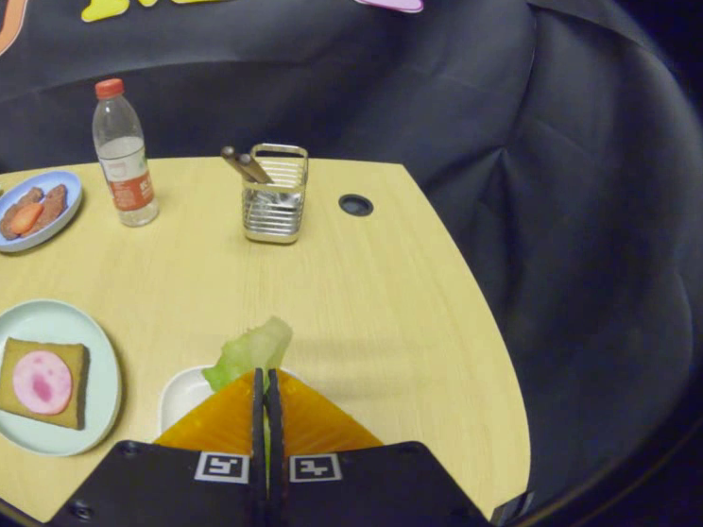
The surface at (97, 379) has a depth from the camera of 19.1 cm.
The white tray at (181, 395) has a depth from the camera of 22.3 cm.
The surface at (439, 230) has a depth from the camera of 48.8 cm.
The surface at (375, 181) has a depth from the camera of 54.7 cm.
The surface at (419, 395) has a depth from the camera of 29.0 cm.
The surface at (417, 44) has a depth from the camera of 49.4 cm.
